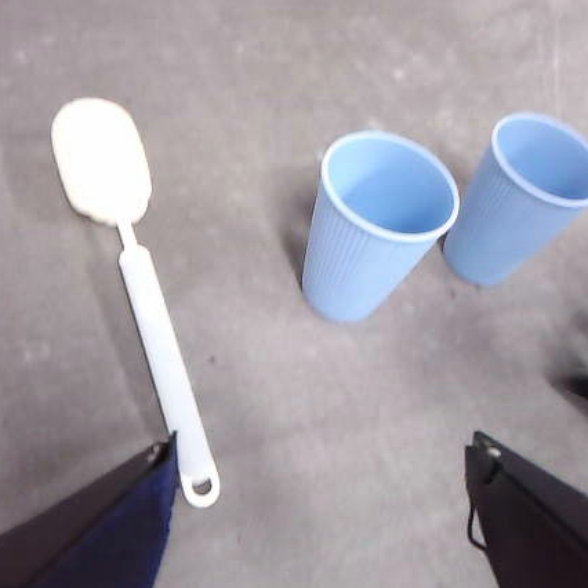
To line the handle seen at (180, 410) up with the gripper, the robot's other arm would have to move it in this image to the right.
Compared with the cup seen at (388, 200), the jaws are further to the left in the image.
Sliding the handle seen at (180, 410) over to the cup seen at (388, 200) would move it in the image in this vertical direction: up.
